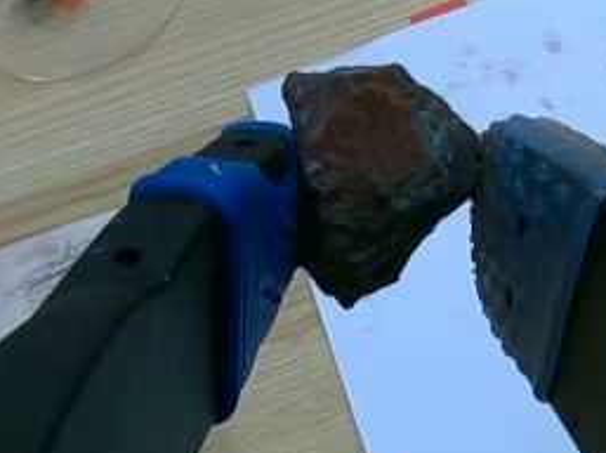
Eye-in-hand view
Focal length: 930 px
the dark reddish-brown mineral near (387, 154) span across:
25 mm
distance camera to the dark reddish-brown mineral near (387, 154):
125 mm
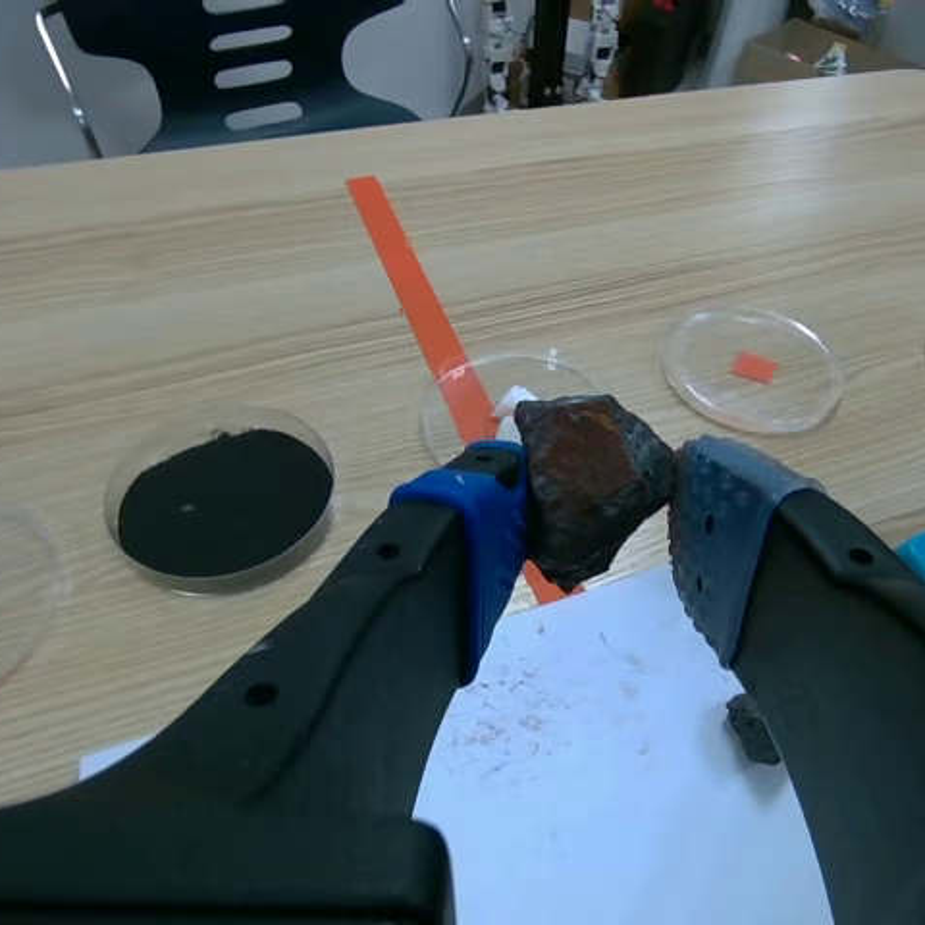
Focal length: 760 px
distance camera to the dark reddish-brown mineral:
123 mm
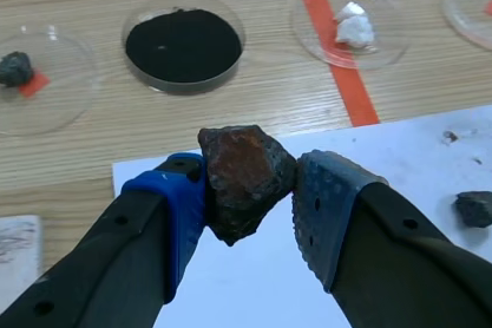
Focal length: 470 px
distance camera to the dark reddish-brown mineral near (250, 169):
121 mm
